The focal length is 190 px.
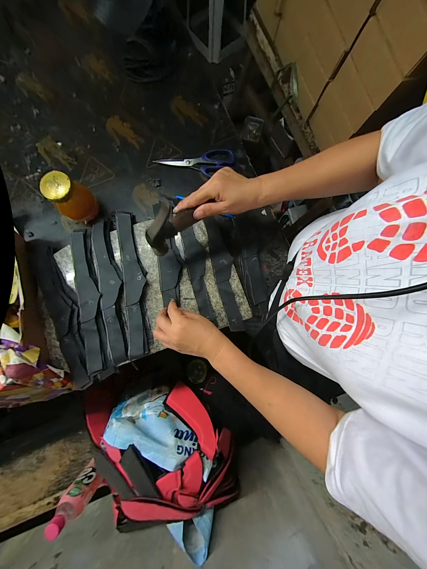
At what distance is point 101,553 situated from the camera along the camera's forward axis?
487 millimetres

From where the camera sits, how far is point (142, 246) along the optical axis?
1.311 feet

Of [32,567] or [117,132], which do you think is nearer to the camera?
[117,132]

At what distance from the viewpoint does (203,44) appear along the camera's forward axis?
4.460 ft

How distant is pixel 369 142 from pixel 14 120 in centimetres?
77.9

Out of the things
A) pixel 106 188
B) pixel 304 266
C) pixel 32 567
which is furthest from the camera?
pixel 32 567

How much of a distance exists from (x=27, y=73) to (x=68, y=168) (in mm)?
300

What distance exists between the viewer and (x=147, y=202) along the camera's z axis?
0.434m

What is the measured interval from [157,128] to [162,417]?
72.1 centimetres

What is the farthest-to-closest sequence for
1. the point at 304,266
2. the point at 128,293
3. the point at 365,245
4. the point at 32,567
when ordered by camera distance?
the point at 32,567 > the point at 128,293 > the point at 304,266 > the point at 365,245

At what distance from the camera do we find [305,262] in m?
0.285

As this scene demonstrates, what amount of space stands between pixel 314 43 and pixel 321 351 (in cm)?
113.4

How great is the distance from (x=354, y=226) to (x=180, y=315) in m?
0.271

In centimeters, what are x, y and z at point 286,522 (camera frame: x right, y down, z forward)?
(16.8, 55.0, 42.8)

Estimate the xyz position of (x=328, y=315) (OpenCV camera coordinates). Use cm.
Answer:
(14.5, 3.9, 23.5)

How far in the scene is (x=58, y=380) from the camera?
33.9 cm

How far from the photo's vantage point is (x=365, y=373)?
17.7 cm

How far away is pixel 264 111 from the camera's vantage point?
121.8 centimetres

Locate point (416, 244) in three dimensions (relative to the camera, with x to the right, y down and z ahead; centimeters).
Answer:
(18.0, -3.5, 16.4)

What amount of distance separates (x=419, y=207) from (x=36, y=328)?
1.898 feet

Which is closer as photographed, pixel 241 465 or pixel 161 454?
pixel 161 454

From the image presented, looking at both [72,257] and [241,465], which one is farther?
[241,465]

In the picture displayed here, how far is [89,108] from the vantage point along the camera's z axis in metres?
0.460
